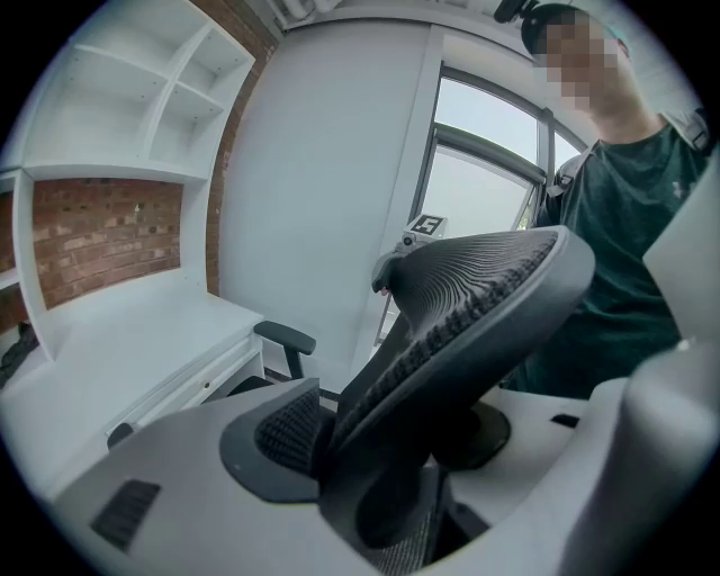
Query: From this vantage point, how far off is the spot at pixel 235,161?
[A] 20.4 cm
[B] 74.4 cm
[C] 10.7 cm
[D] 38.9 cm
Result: [B]
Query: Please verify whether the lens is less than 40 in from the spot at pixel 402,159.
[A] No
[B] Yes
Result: [B]
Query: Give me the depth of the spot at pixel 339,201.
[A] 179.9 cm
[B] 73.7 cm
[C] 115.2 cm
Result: [B]
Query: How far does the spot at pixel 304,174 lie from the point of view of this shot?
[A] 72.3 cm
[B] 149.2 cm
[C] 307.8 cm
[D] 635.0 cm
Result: [A]
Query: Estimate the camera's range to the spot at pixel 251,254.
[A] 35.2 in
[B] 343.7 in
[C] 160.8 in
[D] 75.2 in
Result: [A]
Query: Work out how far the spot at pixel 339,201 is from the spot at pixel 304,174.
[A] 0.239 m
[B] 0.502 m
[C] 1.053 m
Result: [A]
